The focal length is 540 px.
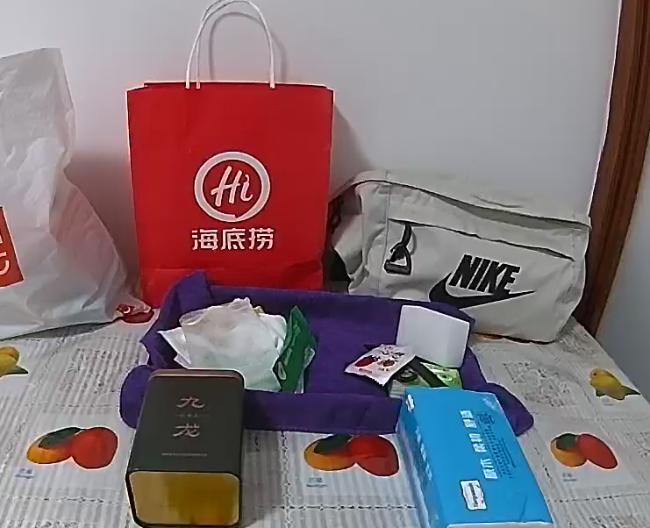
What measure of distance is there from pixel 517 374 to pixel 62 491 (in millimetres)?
507

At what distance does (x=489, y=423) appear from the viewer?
0.41m

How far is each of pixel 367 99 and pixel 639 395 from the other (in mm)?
527

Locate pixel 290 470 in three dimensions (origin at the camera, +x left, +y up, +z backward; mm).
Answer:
(27, -168, -416)

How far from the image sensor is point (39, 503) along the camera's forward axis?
0.34 m

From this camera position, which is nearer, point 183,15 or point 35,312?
point 35,312

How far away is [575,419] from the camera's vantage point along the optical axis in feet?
1.76

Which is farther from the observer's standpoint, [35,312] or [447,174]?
[447,174]

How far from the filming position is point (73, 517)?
0.34 metres

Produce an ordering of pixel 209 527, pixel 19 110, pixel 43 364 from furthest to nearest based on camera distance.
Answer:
pixel 43 364, pixel 19 110, pixel 209 527

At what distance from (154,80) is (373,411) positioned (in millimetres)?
494

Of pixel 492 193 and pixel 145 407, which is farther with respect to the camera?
pixel 492 193

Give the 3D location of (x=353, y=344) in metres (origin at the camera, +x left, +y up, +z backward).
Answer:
(-0.032, -0.090, -0.604)

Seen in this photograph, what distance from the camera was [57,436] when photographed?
417 millimetres

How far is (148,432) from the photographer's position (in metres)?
0.35

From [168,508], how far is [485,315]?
0.47 m

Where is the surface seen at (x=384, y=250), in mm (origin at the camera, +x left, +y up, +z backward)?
(-73, 18, -667)

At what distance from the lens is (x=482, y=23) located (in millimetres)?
714

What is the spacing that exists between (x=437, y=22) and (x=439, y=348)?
463 millimetres

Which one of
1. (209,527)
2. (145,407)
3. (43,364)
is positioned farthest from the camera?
(43,364)

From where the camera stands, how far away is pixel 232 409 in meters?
0.39

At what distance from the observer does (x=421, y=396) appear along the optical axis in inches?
17.35

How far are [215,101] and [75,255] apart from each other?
0.744ft
